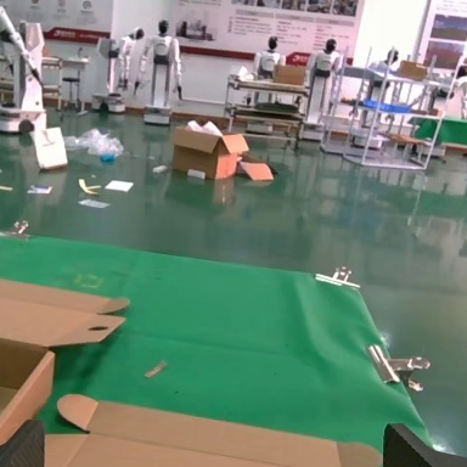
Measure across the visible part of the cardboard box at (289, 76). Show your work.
Physical span ≈ 42.9 cm
Edge pixels: (274, 76), (305, 76)
Span in pixels = 305 - 274 = 31 px
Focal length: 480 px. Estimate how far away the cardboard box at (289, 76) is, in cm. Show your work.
Distance = focal length × physical span / span in pixels = 480 × 42.9 / 31 = 664.3 cm
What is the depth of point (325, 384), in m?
0.561
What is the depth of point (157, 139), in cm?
610.8
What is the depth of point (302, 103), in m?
6.649
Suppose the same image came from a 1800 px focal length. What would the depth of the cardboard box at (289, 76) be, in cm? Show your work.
Distance = focal length × physical span / span in pixels = 1800 × 42.9 / 31 = 2491.0 cm
